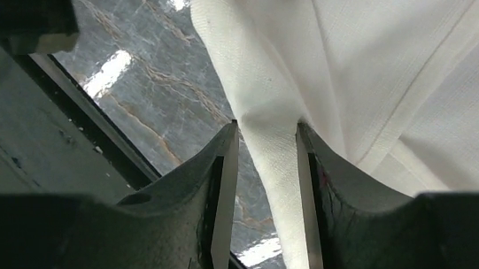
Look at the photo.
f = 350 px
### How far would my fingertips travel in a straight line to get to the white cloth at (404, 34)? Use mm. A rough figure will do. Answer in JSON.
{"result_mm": 74}

